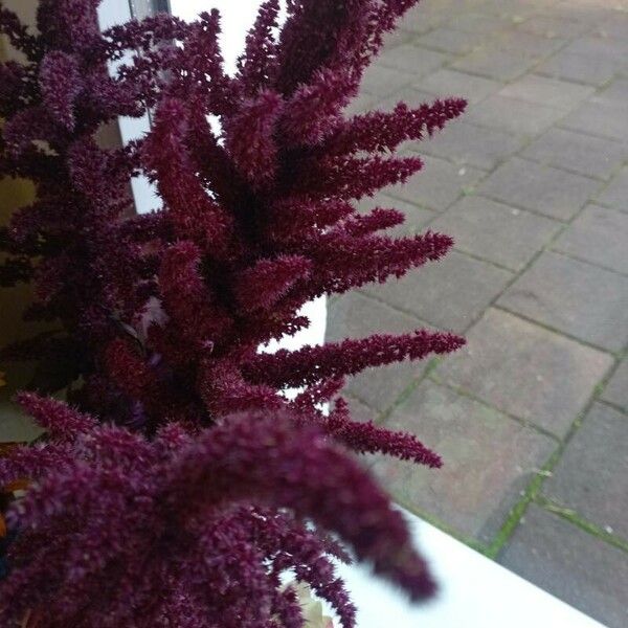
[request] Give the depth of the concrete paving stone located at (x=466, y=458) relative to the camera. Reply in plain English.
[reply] The depth is 2.02 m.
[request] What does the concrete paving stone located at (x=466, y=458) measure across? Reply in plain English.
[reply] It measures about 0.28 m.
